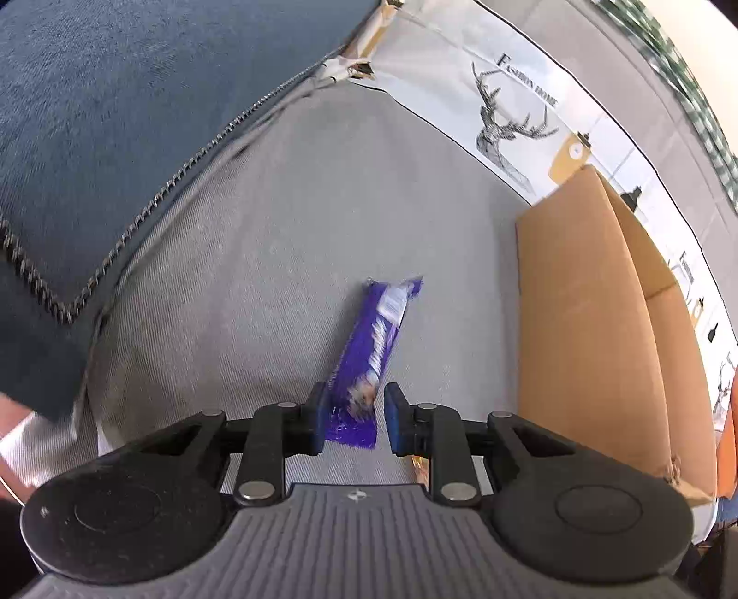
What's the distance from my viewpoint to the spot at pixel (542, 228) in mm?
Answer:
347 millimeters.
What distance separates the spot at pixel (367, 29) from the camera in mm?
Answer:
330 millimeters.
the depth at the spot at pixel (222, 213) in mm?
Answer:
212 millimeters.
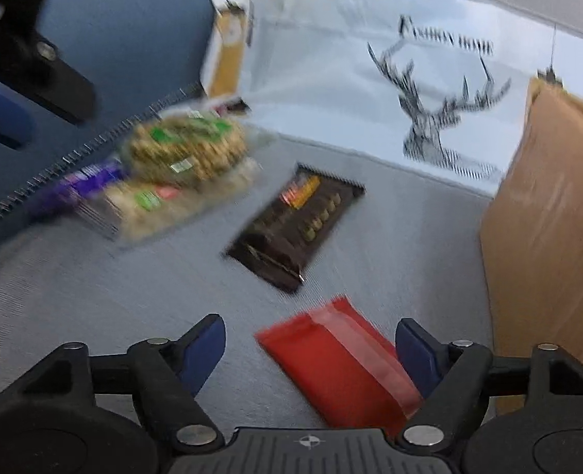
What's the distance from my viewpoint to the spot at pixel (351, 277) in mm?
Answer:
236 millimeters.
What distance separates the spot at pixel (550, 55) from the camera in mm?
Answer:
383 millimeters.
the depth at the spot at pixel (31, 189) in mm?
Answer:
208 millimeters.
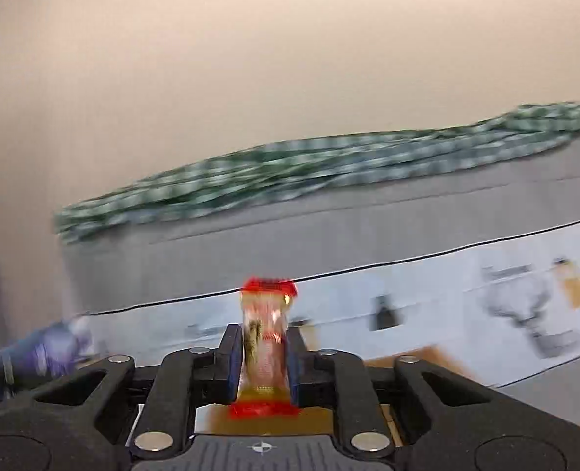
What's the distance from my viewpoint to the spot at pixel (322, 199) in mm?
Answer:
743 millimeters.
What distance separates the spot at pixel (427, 338) from the camera in mm?
Answer:
629 millimeters.
the depth at the spot at pixel (9, 157) in mm?
Answer:
881 millimeters.
